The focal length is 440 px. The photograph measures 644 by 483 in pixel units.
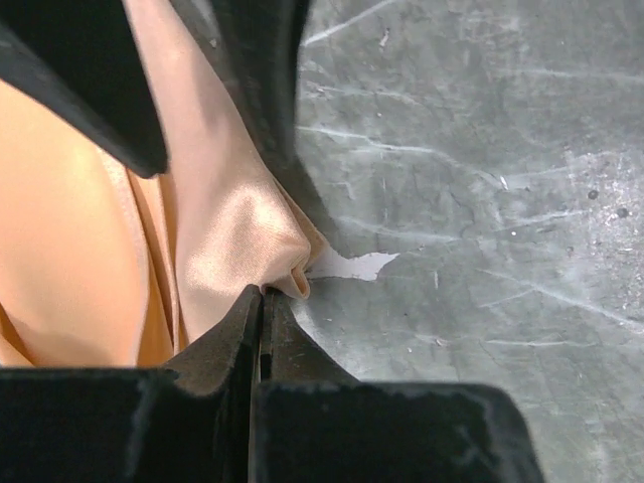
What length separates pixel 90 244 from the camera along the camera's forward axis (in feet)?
0.577

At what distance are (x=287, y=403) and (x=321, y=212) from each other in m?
0.128

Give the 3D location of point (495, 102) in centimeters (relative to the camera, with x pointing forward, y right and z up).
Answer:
(14.1, 5.4, 4.4)

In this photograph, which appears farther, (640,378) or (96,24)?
(640,378)

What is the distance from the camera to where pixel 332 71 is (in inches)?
5.90

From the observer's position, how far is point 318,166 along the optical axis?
0.156 m

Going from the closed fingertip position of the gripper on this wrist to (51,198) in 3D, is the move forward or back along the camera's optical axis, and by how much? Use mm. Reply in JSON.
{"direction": "forward", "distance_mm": 27}

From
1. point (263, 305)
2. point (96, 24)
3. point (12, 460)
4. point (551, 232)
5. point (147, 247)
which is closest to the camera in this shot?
point (12, 460)

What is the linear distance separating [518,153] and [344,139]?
0.056 m

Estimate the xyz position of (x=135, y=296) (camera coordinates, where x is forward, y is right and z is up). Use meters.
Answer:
(0.177, -0.079, -0.023)

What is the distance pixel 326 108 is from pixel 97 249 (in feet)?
0.365

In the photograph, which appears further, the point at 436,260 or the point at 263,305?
the point at 436,260

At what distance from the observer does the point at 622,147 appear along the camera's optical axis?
136mm

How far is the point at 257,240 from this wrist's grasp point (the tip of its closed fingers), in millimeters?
20

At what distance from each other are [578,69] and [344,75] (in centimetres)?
7.0

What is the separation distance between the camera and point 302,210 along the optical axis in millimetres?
160

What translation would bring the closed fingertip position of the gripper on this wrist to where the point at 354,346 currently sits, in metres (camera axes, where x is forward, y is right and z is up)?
(0.017, 0.031, -0.021)

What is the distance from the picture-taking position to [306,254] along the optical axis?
15.5 cm

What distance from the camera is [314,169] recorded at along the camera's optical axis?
0.157m

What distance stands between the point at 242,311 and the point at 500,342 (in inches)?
3.62

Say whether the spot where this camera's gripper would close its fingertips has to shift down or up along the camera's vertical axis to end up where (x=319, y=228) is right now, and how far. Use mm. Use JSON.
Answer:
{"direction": "up", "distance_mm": 23}

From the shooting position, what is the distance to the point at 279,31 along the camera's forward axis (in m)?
0.076

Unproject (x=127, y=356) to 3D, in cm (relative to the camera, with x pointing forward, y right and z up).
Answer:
(18.3, -8.6, -5.1)

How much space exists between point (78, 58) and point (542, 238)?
140 millimetres

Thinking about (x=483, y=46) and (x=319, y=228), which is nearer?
(x=483, y=46)

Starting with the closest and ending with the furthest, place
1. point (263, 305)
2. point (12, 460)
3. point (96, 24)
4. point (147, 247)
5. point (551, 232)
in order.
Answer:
point (12, 460), point (96, 24), point (263, 305), point (551, 232), point (147, 247)

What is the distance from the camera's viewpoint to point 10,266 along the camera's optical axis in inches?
7.10
